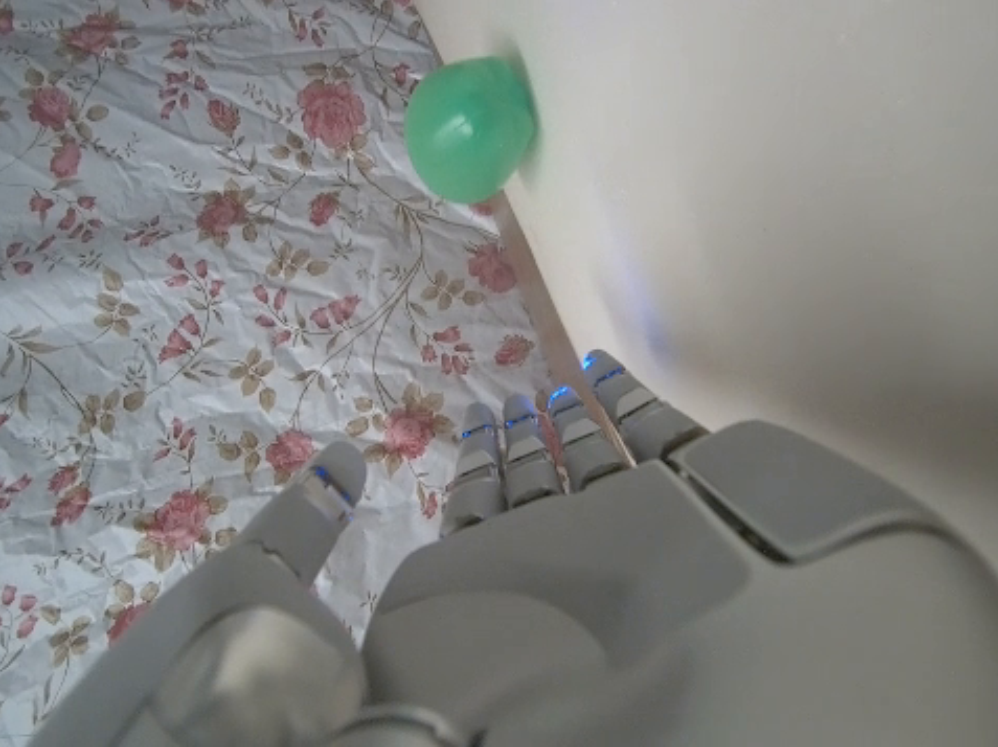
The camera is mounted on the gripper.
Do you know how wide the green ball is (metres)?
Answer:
0.070 metres
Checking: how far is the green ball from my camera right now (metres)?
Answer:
0.238 metres
